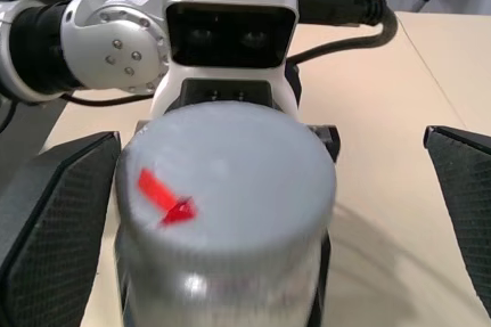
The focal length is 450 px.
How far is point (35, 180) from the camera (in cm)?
7.2
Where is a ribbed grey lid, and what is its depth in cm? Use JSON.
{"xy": [252, 166], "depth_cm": 9.6}
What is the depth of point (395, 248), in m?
0.322
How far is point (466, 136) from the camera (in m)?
0.090
